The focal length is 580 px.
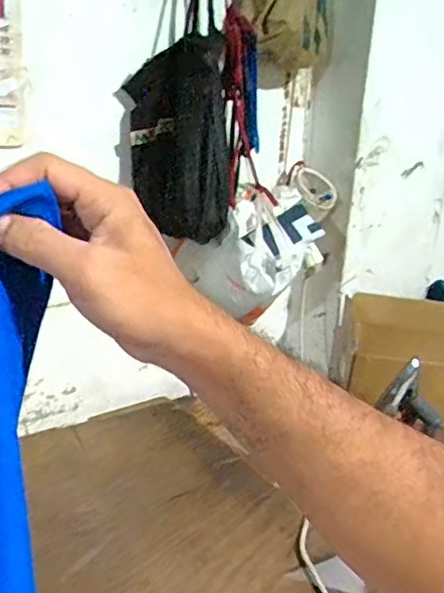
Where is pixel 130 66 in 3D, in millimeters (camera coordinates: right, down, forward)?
(-170, -428, 1068)

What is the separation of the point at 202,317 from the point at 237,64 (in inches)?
33.22

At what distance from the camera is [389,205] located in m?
1.25

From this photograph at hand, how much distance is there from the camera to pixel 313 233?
105.5 cm

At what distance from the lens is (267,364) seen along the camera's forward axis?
317 millimetres

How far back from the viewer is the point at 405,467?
31.8cm

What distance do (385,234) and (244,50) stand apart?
50.9cm

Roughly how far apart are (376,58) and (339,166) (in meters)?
0.56

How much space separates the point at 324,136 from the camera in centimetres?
126.5

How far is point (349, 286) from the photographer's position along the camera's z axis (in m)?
1.31

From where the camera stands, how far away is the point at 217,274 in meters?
1.08

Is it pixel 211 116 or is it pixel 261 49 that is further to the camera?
pixel 261 49

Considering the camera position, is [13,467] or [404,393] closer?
[13,467]

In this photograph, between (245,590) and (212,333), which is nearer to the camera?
(212,333)

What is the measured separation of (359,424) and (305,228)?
760mm

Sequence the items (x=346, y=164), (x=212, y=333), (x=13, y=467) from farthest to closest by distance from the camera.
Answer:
1. (x=346, y=164)
2. (x=212, y=333)
3. (x=13, y=467)

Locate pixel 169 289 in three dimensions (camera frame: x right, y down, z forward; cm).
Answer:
(-2.7, -0.4, 30.2)

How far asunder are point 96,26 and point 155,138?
27.4 cm

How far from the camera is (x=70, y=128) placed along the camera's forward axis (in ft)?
3.74

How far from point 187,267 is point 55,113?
0.41 metres

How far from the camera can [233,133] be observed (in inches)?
42.82

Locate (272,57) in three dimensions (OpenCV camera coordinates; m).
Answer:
(0.100, -0.473, 1.120)

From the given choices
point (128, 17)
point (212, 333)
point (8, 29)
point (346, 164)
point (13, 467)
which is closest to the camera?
point (13, 467)
